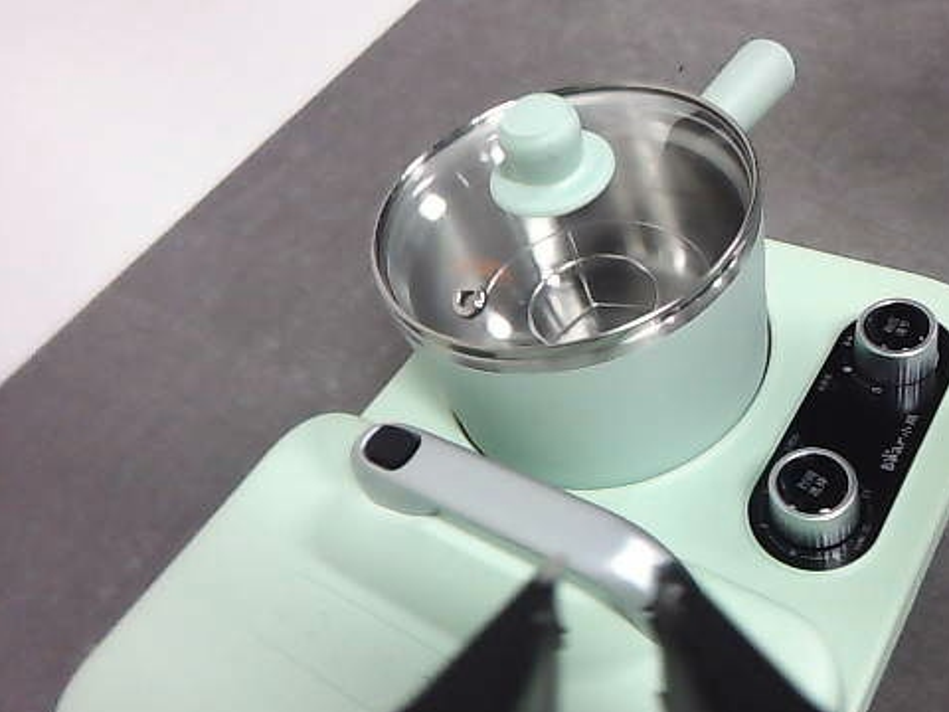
range to the lid from gripper tips	312 millimeters
